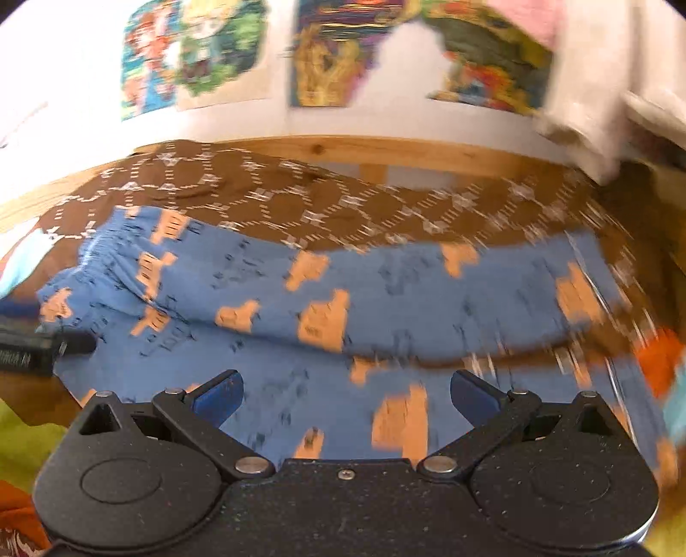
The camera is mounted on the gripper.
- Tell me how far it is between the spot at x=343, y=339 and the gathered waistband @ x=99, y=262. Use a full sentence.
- The gathered waistband @ x=99, y=262 lies at a distance from the spot at x=343, y=339 of about 0.353 meters.
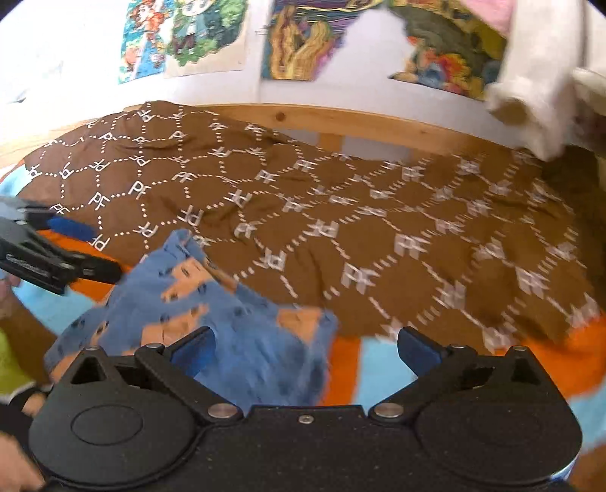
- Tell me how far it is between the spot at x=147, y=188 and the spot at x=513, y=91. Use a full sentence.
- The spot at x=513, y=91 lies at a distance from the spot at x=147, y=188 of about 0.510 meters.
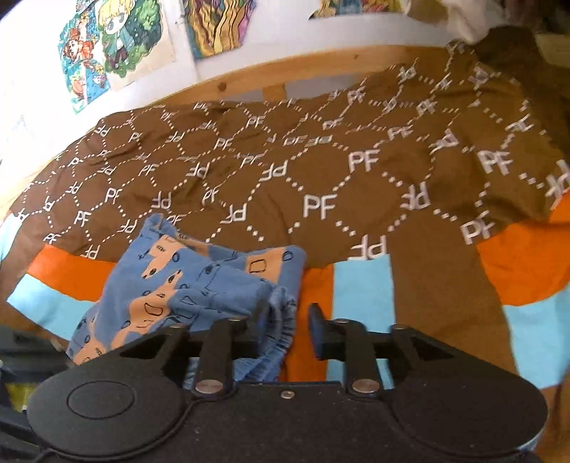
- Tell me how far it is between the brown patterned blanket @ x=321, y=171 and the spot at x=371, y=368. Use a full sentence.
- The spot at x=371, y=368 lies at a distance from the brown patterned blanket @ x=321, y=171 of about 0.243 meters.
